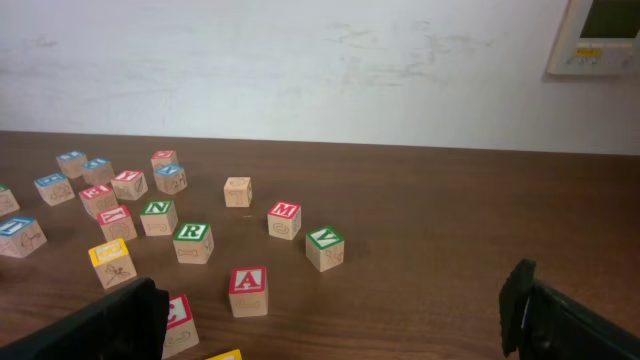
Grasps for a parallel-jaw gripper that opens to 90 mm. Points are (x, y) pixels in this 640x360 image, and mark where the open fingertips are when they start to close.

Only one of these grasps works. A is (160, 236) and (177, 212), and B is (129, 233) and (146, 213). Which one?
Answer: A

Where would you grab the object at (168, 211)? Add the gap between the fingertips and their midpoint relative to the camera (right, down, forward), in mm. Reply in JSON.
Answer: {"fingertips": [[153, 238], [178, 211]], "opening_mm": 55, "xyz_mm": [-181, 54, 389]}

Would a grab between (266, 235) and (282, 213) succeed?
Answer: Yes

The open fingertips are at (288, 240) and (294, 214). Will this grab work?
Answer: Yes

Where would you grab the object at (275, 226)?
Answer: [[266, 221], [306, 231]]

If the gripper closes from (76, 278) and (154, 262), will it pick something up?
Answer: Yes

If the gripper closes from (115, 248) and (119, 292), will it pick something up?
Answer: Yes

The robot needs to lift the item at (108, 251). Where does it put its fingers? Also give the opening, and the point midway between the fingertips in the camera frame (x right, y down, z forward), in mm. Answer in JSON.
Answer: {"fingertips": [[86, 281], [143, 258]], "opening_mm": 52, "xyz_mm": [-202, 91, 324]}

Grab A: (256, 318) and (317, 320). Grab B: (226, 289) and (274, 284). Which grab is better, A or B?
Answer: B

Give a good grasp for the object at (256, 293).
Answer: [[221, 299], [279, 296]]

